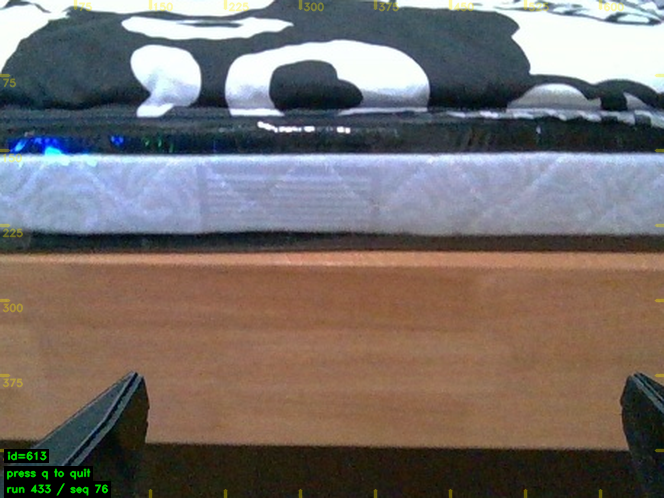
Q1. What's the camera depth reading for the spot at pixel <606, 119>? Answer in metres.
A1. 0.341 m.

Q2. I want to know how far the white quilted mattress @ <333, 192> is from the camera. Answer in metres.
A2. 0.355 m.

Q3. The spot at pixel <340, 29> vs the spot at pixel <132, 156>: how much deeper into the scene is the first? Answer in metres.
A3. 0.064 m.

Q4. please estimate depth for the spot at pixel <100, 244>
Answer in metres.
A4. 0.358 m.

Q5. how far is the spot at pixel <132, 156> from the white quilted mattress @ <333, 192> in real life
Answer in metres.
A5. 0.120 m.

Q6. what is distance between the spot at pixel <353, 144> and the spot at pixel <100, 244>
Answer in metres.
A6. 0.168 m.

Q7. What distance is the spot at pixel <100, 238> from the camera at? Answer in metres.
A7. 0.363 m.

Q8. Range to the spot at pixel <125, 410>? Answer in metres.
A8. 0.088 m.

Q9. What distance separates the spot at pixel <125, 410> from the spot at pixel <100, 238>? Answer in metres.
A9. 0.299 m.

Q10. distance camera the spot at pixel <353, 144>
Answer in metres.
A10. 0.342 m.

